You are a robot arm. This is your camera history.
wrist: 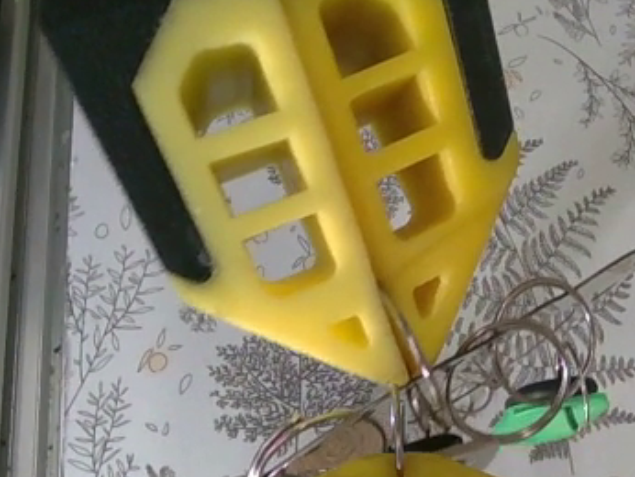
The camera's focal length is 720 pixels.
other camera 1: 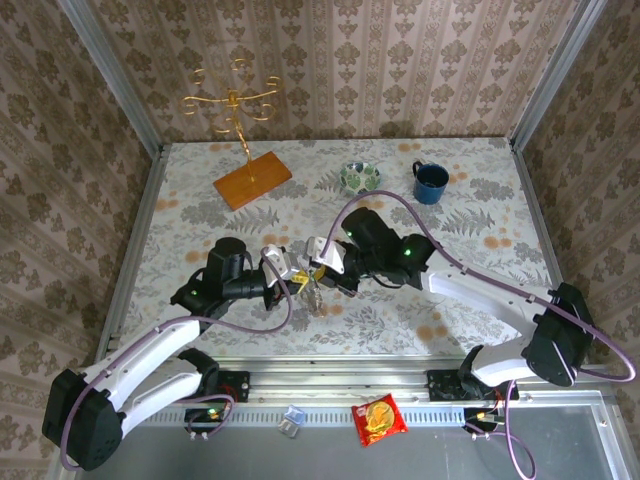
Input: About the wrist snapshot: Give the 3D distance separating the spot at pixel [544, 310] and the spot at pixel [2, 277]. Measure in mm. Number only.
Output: 223
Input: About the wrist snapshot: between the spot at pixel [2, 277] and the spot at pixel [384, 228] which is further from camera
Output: spot at pixel [2, 277]
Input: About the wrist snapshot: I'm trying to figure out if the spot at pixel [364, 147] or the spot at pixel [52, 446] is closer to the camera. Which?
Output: spot at pixel [364, 147]
